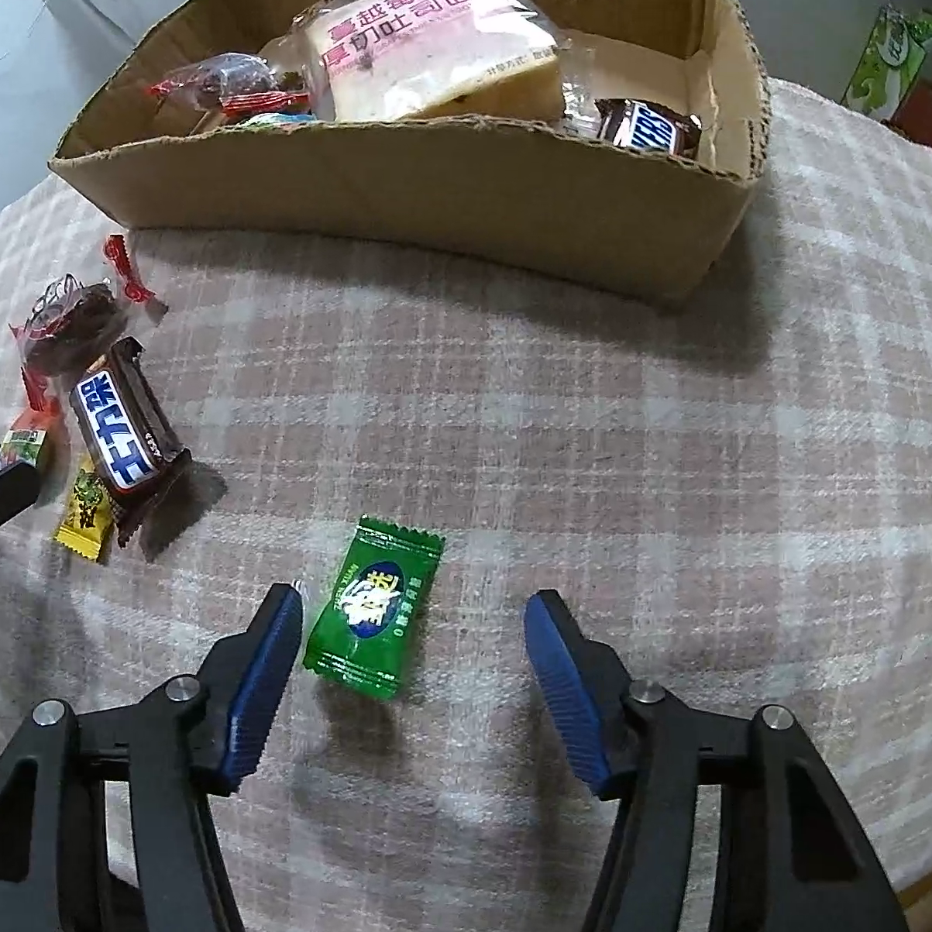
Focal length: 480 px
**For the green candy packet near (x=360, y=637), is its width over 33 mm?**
no

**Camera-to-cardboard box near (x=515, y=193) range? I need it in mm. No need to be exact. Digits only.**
98

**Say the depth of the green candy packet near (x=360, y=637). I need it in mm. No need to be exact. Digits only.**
112

